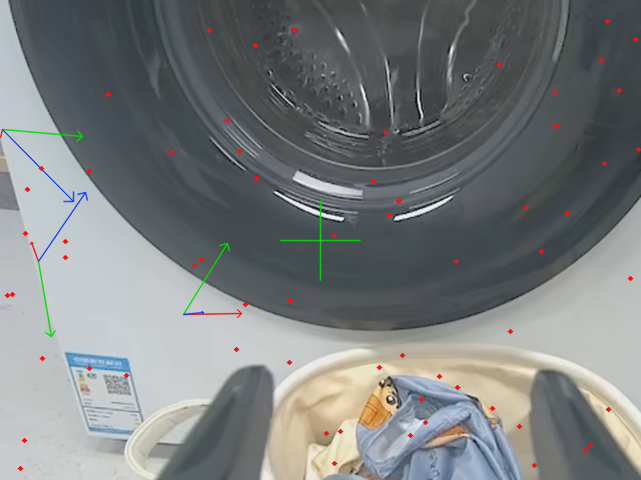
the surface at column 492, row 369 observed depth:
59 cm
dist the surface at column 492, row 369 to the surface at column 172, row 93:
36 cm
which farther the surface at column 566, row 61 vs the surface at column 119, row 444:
the surface at column 119, row 444
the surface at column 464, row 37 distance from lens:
50 cm
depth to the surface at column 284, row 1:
53 cm
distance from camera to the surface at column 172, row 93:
55 cm
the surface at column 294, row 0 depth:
53 cm
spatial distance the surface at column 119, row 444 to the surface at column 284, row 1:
56 cm
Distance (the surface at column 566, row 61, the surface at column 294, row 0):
21 cm
